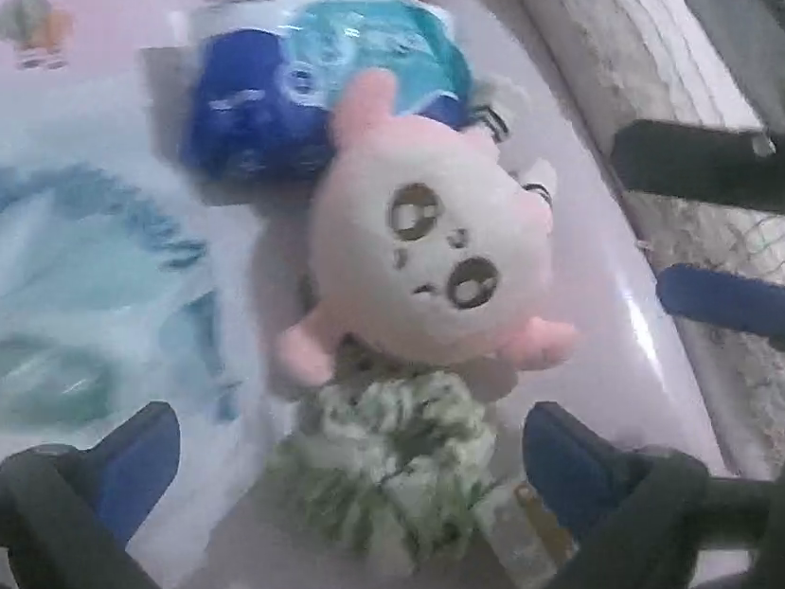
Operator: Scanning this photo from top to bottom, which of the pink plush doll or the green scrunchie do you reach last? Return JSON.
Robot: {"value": "the green scrunchie"}
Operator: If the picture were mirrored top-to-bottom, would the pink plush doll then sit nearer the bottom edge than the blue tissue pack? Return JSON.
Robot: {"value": "no"}
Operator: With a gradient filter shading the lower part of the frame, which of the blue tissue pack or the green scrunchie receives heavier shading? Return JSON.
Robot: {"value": "the green scrunchie"}
